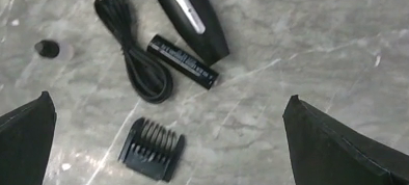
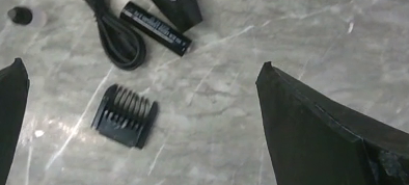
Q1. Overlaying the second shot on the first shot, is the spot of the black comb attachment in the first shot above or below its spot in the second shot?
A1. below

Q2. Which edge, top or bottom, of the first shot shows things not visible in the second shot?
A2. top

